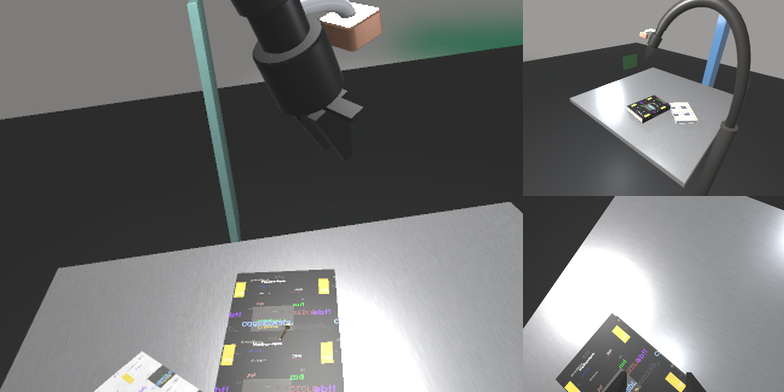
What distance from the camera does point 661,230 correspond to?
45.8cm

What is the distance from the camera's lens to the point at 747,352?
0.373 metres

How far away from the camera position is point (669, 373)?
34.8 centimetres

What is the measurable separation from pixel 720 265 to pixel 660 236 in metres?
0.146

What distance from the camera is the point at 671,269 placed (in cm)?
43.2

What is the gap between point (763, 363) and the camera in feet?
1.199

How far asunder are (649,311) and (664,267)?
9.9 cm

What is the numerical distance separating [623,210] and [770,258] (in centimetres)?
34.0

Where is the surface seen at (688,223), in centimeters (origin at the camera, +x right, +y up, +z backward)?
(7.8, 15.6, -45.5)

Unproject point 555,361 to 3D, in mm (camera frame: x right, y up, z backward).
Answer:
(-196, -136, -410)

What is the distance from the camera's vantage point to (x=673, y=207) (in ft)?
1.543

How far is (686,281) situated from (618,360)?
8.03 inches

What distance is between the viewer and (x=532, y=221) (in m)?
1.618

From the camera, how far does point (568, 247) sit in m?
1.520

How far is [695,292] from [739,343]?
12.5cm

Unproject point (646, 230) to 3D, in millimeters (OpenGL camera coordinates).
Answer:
(-15, 144, -463)

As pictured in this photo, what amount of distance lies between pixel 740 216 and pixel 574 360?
1.468 feet

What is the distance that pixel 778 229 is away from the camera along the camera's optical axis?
16.84 inches
